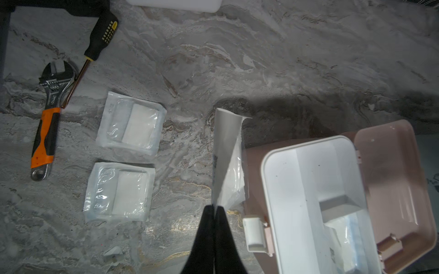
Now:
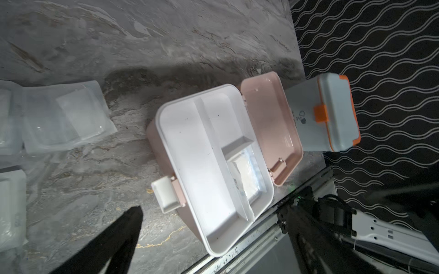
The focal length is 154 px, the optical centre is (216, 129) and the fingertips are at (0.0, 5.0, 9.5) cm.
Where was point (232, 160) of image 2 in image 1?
[331, 224]
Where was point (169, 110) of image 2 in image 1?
[274, 157]
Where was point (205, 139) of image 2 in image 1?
[300, 189]
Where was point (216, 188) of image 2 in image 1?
[304, 248]
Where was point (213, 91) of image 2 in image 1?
[322, 143]
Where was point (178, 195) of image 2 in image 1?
[268, 242]
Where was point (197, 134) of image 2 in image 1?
[293, 181]
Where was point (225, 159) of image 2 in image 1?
[322, 219]
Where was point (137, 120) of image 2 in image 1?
[230, 145]
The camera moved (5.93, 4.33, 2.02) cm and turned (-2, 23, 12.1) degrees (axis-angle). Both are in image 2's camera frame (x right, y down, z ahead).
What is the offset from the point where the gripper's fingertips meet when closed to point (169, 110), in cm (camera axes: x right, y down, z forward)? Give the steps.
Same point in image 1: (274, 157)
Lens distortion: small
With the camera's turn undone = (274, 157) rotated by (2, -23, -12.1) degrees = (214, 144)
Parallax in x = 214 - 169 = 45 px
Pixels from centre = 214 - 216 = -2 px
Depth = (focal length · move right - pixels from centre · move ahead) / parallax = (154 · 5.93 - (-2) · 2.02) / 45 = (913.22 - (-4.04)) / 45 = 917.26 / 45 = 20.4 cm
Right of the camera = (x - centre x) · depth / focal length = (169 - 216) · 20.4 / 154 = -6.2 cm
Down from the camera = (y - centre y) · depth / focal length = (110 - 129) · 20.4 / 154 = -2.5 cm
From the fingertips = (right, down, depth) - fingertips = (-6.2, -2.5, 20.4) - (0.0, 5.0, 9.5) = (-6.2, -7.5, 10.9) cm
Between the fingers? no
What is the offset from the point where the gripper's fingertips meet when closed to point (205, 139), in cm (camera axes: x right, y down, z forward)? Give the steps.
Same point in image 1: (300, 189)
Lens distortion: small
With the camera's turn undone = (300, 189) rotated by (2, -23, -12.1) degrees = (239, 165)
Parallax in x = 239 - 205 = 34 px
Pixels from centre = 239 - 216 = 23 px
Depth = (focal length · move right - pixels from centre · move ahead) / parallax = (154 · 5.93 - 23 · 2.02) / 34 = (913.22 - 46.46) / 34 = 866.76 / 34 = 25.5 cm
Right of the camera = (x - centre x) · depth / focal length = (205 - 216) · 25.5 / 154 = -1.8 cm
Down from the camera = (y - centre y) · depth / focal length = (139 - 129) · 25.5 / 154 = 1.7 cm
From the fingertips = (right, down, depth) - fingertips = (-1.8, 1.7, 25.5) - (0.0, 5.0, 9.5) = (-1.8, -3.3, 16.0) cm
Between the fingers? no
